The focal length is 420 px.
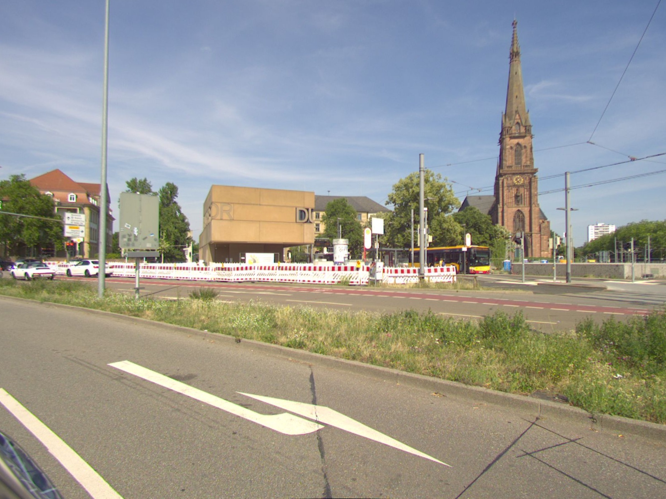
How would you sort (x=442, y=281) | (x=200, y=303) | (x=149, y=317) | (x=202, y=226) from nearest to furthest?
(x=149, y=317)
(x=200, y=303)
(x=442, y=281)
(x=202, y=226)

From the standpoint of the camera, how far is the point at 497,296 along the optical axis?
55.0 ft

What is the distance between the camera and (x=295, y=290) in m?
20.3

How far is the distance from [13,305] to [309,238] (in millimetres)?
25690

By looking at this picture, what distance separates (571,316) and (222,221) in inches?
1162

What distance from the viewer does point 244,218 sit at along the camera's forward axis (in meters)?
36.2

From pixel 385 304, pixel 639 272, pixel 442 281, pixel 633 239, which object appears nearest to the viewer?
pixel 385 304

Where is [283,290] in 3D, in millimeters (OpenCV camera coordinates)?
(-2430, 1965, 20407)

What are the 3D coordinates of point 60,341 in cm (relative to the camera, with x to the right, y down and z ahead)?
(-480, 157, 745)

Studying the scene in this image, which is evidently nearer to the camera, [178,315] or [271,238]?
[178,315]

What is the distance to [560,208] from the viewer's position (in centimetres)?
2667

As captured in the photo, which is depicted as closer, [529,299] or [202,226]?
[529,299]

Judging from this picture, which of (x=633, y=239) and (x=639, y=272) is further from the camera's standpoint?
(x=639, y=272)

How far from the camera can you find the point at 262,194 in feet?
121

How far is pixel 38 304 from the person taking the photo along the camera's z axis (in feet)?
43.8

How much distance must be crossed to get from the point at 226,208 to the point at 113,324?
27.2 meters

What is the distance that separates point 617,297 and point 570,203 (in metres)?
11.3

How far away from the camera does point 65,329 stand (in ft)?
29.2

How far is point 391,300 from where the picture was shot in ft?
49.2

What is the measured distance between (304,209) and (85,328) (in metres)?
29.9

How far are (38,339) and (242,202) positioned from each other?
29.1 m

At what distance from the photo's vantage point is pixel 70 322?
31.8 ft

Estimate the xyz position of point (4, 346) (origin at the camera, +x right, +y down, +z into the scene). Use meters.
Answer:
(-5.52, 1.59, 7.14)
